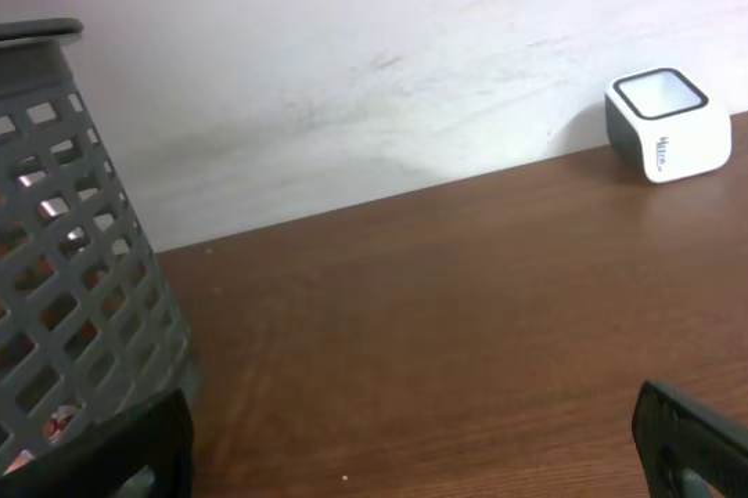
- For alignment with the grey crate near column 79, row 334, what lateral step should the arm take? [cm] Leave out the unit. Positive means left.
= 20.8
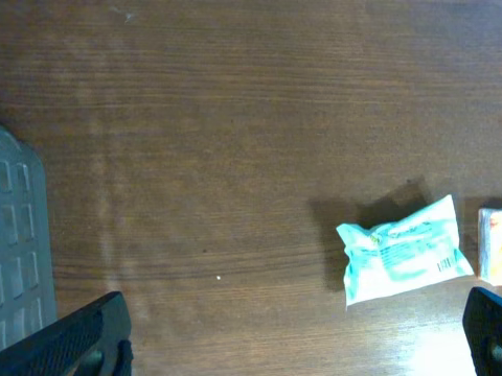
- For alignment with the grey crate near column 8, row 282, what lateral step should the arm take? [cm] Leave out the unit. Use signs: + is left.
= 19.9
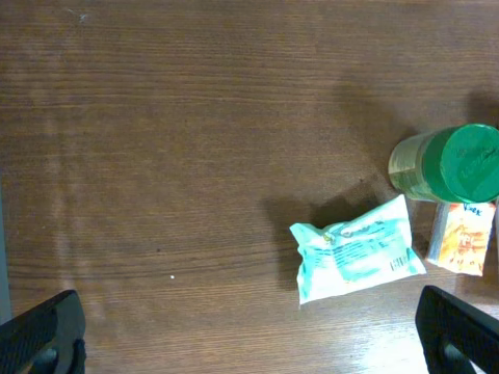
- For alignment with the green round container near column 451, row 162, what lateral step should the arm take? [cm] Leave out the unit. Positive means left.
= -16.1
